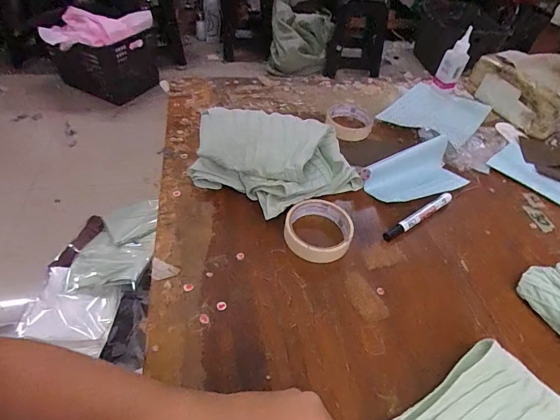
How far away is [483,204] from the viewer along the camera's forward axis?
549 millimetres

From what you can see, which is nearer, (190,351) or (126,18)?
(190,351)

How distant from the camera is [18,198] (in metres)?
1.726

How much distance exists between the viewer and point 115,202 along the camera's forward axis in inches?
70.99

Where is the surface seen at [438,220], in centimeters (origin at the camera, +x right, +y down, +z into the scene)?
(22.8, 1.4, 51.8)

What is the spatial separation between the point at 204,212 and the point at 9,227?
1.792 m

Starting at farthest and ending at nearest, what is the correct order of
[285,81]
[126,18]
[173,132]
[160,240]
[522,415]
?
1. [126,18]
2. [285,81]
3. [173,132]
4. [160,240]
5. [522,415]

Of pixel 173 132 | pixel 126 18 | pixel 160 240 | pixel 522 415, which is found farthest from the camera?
pixel 126 18

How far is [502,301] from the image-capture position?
44.4 centimetres

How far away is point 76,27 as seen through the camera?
168.2cm

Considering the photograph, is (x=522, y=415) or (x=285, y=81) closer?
(x=522, y=415)

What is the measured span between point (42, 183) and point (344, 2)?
6.202ft

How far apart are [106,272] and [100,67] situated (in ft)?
3.856

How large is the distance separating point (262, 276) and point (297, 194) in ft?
0.407

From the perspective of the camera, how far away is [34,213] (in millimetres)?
1786

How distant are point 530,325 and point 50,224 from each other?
6.672ft

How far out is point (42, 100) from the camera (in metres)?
1.847

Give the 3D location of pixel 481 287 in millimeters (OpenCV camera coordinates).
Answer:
(252, 97, 453)

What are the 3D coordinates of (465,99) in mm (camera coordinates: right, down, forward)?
(403, -240, 779)

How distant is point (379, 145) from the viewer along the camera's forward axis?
0.649m

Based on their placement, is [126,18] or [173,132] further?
[126,18]

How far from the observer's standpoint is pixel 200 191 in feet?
1.700

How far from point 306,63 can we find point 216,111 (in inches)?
71.51
